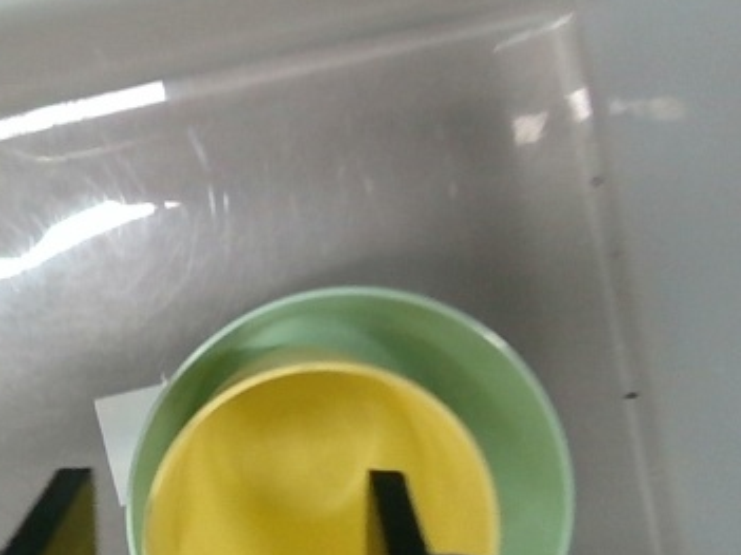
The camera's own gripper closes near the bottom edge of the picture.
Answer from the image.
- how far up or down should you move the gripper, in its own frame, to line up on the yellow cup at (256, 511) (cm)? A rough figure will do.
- Shift 3cm down.
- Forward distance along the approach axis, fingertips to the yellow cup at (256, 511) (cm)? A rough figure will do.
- 8cm ahead.
